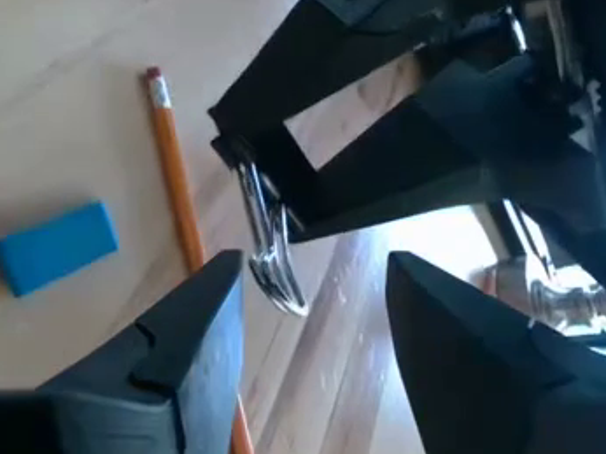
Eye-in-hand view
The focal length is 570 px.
Which direction, left or right, would you tug the blue eraser to get it nearer the middle of the image? Right.
Which side edge of the frame is the blue eraser closest to: right or left? Left.
